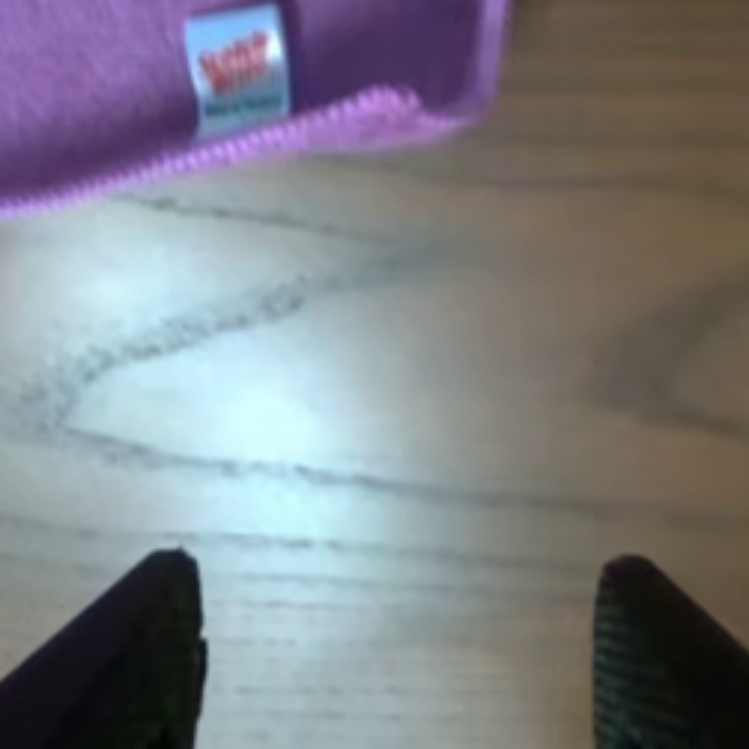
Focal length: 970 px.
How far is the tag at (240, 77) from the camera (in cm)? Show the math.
Physical span: about 2.3 cm
Endpoints: (232, 12), (247, 130)
Apparent span = sqrt((247 - 232)^2 + (130 - 12)^2) = 119 px
Depth = focal length * physical span / apparent span = 970 * 2.3 / 119 = 18.7 cm
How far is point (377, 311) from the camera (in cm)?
21.4
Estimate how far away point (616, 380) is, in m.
0.216
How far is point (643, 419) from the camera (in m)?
0.219
